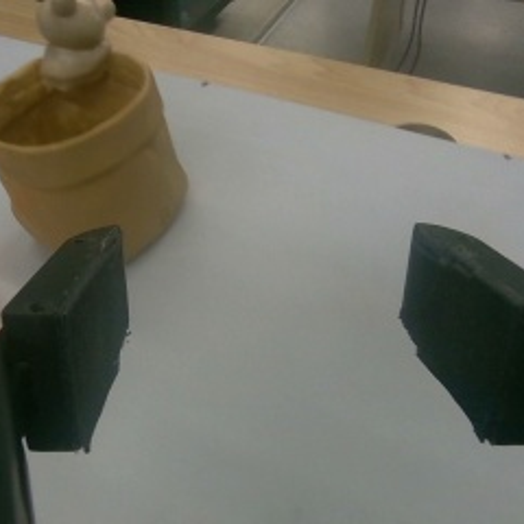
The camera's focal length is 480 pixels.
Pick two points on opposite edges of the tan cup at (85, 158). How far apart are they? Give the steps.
True size: about 7.4 cm
Endpoints: (11, 198), (163, 117)
Size in pixels = sqrt((163 - 11)^2 + (198 - 117)^2) = 172 px
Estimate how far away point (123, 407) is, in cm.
19.0
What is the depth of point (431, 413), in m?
0.185
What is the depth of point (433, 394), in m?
0.190
